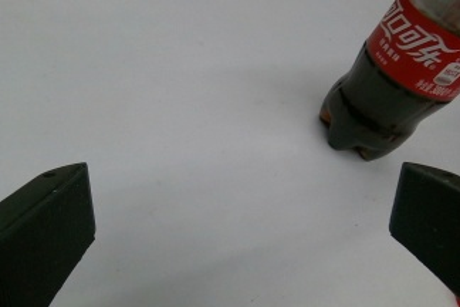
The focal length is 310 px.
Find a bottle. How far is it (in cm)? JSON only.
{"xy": [437, 40], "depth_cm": 14.8}
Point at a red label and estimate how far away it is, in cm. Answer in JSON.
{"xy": [429, 60], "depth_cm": 15.5}
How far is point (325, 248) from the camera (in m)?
0.175
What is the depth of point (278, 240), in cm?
17.0
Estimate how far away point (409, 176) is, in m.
0.089
